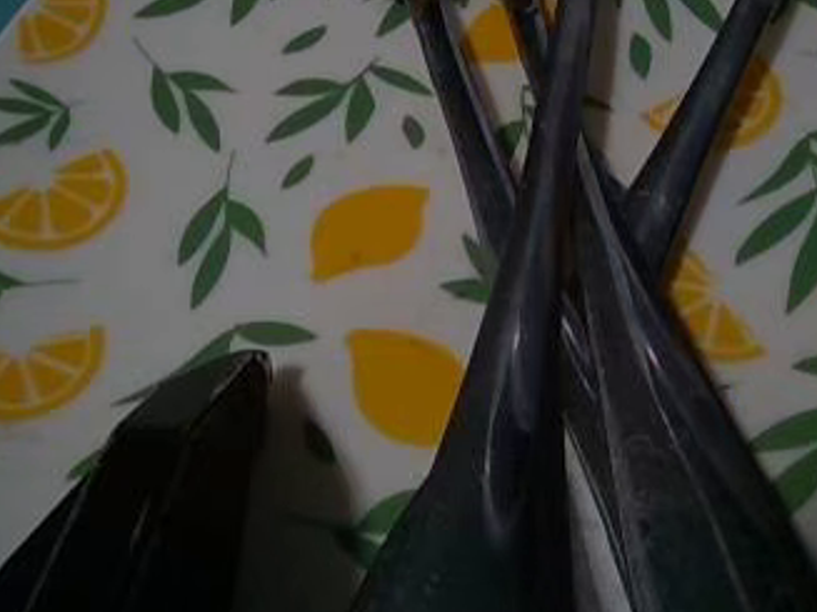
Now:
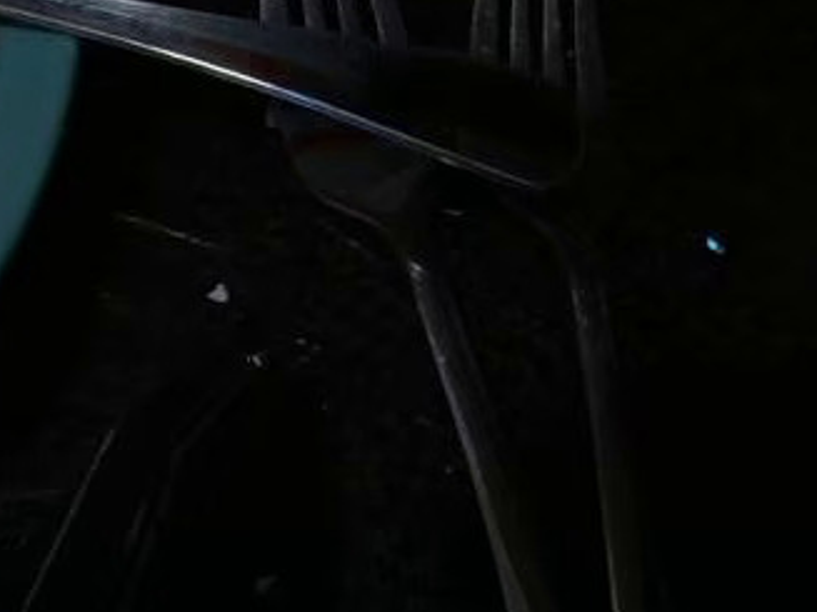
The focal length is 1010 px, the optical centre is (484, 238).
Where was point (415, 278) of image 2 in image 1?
moved
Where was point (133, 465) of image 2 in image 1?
on the gripper
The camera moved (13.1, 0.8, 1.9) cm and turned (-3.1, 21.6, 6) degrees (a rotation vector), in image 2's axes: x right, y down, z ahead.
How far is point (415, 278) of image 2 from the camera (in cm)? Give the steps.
Same point in image 1: it moved, so can't triangulate
Estimated depth ≈ 12.2 cm
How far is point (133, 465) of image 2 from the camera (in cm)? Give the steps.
Same point in image 1: it moves with the camera, so can't triangulate
Estimated depth ≈ 8.2 cm
